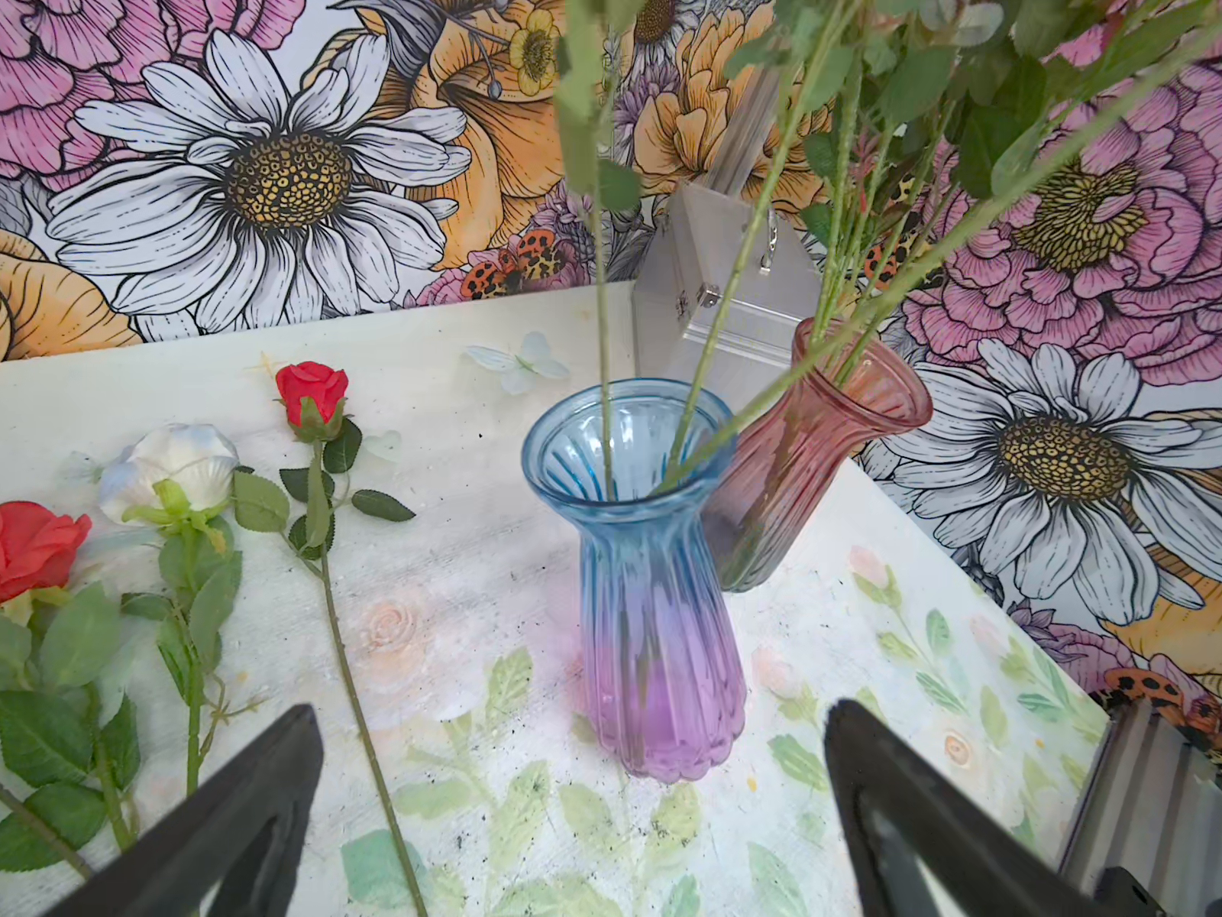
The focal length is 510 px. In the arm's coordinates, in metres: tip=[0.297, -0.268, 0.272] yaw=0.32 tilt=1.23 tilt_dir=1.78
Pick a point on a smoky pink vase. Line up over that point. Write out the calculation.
Smoky pink vase: at (822, 422)
Where the gripper would land: (446, 877)
Offset right in the image ≈ 0.190 m
Offset up in the image ≈ 0.209 m
Image right, in the arm's axes = (cos(yaw), sin(yaw)) = (cos(0.32), sin(0.32)) = (0.949, 0.315)
Image up, in the arm's axes = (-sin(yaw), cos(yaw)) = (-0.315, 0.949)
Move = offset right × image right + offset up × image up = 0.190 × (0.949, 0.315) + 0.209 × (-0.315, 0.949) = (0.114, 0.258) m
Goal = tip + move = (0.297, -0.268) + (0.114, 0.258) = (0.411, -0.010) m
Length of the move = √(0.114² + 0.258²) = 0.282 m
Lined up already (within 0.02 m)? 0.282 ≥ 0.02, so no
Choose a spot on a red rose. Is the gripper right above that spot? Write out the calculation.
Red rose: at (308, 380)
Where the gripper would land: (446, 877)
Offset right in the image ≈ -0.163 m
Offset up in the image ≈ 0.291 m
Image right, in the arm's axes = (cos(yaw), sin(yaw)) = (cos(0.32), sin(0.32)) = (0.949, 0.315)
Image up, in the arm's axes = (-sin(yaw), cos(yaw)) = (-0.315, 0.949)
Move = offset right × image right + offset up × image up = -0.163 × (0.949, 0.315) + 0.291 × (-0.315, 0.949) = (-0.246, 0.225) m
Goal = tip + move = (0.297, -0.268) + (-0.246, 0.225) = (0.051, -0.043) m
Length of the move = √((-0.246)² + 0.225²) = 0.333 m
Lined up (within 0.02 m)? 0.333 ≥ 0.02, so no
